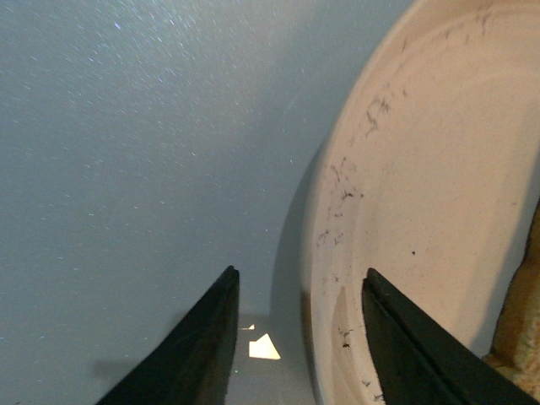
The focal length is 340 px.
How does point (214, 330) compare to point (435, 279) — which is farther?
point (435, 279)

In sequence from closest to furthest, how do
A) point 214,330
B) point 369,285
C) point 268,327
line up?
point 214,330, point 369,285, point 268,327

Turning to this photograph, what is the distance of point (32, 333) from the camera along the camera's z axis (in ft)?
0.34

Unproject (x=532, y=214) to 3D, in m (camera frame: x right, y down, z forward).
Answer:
(0.115, 0.003, 0.145)

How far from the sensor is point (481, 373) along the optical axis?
0.206 ft

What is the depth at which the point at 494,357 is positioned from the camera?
141 mm

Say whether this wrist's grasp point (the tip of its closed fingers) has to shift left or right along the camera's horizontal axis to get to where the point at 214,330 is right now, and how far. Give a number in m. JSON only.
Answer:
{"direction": "left", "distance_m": 0.021}

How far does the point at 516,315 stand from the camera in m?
0.14

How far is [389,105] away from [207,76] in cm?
6.4

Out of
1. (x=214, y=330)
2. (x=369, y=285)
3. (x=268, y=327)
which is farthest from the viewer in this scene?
(x=268, y=327)

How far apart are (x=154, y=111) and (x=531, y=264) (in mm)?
160

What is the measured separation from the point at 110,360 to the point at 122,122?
3.01 inches

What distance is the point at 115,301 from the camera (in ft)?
0.35

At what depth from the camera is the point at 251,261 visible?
4.62 inches

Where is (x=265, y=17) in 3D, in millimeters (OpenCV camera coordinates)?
(-1, -65, 115)

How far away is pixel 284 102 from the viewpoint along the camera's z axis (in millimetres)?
118

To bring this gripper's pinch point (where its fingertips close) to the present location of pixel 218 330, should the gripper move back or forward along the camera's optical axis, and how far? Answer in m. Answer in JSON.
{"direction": "back", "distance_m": 0.026}

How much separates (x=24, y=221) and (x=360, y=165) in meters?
0.11

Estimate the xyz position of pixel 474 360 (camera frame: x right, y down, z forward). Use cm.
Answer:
(4.0, 3.0, 6.6)

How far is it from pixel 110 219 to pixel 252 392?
0.08 m

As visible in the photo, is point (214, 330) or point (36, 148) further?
point (36, 148)

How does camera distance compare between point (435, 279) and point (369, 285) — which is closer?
point (369, 285)

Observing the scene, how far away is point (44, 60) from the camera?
0.10 meters

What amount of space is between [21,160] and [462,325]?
170 millimetres

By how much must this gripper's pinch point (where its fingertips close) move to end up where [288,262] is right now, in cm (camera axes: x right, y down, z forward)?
(-0.2, -0.2, 1.8)

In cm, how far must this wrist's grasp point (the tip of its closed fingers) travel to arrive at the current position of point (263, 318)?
2.7

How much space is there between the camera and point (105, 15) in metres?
0.10
